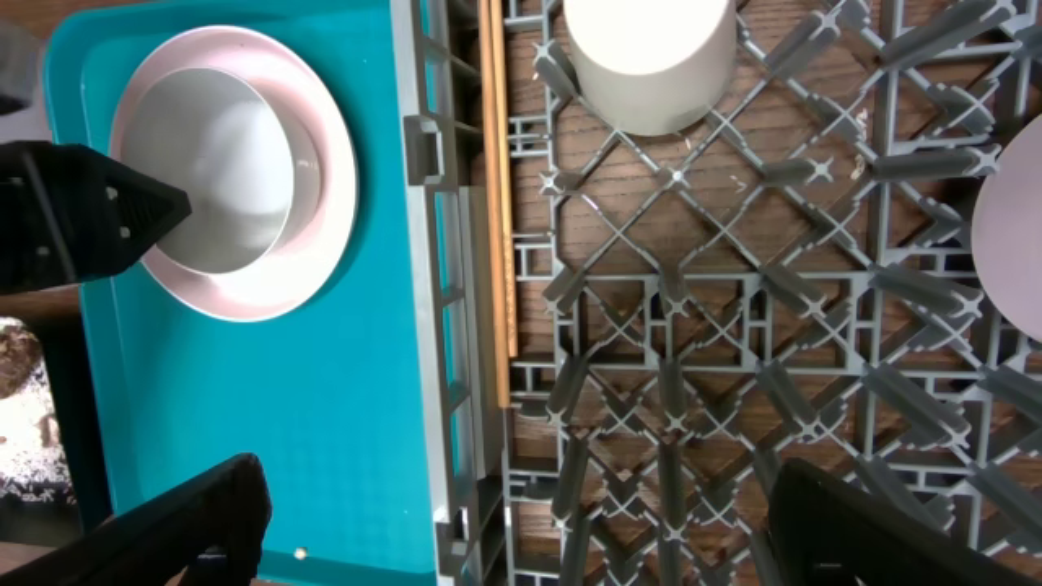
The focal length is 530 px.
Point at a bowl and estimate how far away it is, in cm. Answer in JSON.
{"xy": [215, 139], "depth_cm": 34.9}
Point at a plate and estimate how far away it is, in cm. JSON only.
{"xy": [254, 293], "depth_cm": 36.2}
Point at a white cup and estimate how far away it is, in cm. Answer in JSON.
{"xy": [653, 46], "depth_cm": 18.4}
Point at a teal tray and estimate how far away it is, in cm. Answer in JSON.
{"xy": [290, 389], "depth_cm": 37.9}
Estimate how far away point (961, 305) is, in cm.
19.2
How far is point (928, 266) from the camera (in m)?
0.259
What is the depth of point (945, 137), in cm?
24.8
